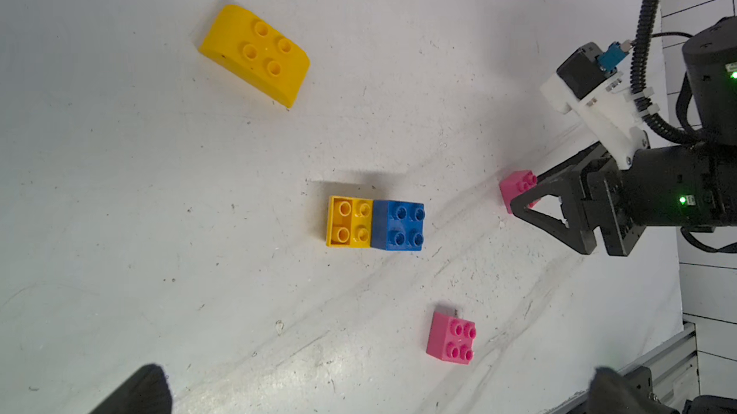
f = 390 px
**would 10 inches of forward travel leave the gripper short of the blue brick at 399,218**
no

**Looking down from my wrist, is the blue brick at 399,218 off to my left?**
no

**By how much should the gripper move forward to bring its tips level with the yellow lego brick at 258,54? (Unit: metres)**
0.178 metres

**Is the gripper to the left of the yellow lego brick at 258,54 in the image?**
no

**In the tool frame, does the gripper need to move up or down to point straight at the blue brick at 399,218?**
down

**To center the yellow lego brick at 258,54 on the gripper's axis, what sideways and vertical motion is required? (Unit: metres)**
left by 0.074 metres and up by 0.035 metres

